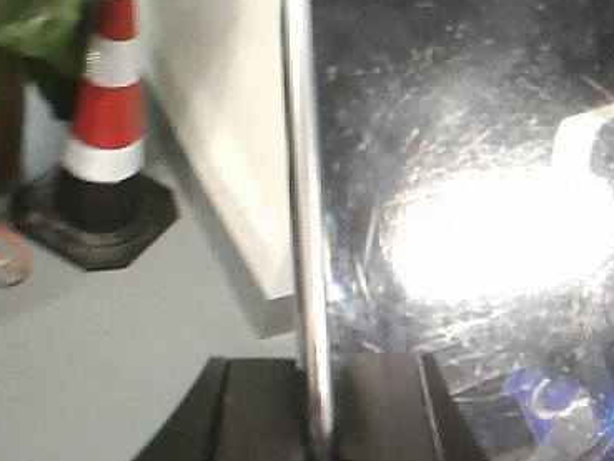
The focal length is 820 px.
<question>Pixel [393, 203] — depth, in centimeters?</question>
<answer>18.0</answer>
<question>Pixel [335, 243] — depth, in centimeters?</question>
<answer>17.3</answer>
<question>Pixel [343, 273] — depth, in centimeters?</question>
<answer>17.3</answer>
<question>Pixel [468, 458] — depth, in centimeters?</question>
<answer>9.6</answer>
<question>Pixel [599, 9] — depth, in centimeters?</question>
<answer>19.3</answer>
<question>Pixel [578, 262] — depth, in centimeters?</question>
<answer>19.8</answer>
